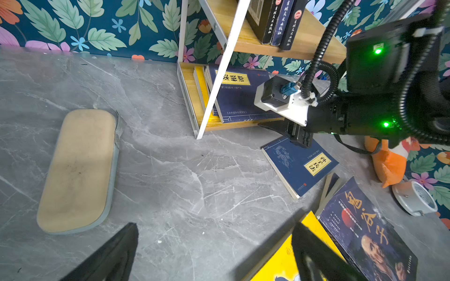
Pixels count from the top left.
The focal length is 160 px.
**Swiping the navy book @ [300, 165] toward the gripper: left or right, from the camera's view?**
left

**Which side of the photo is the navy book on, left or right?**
right

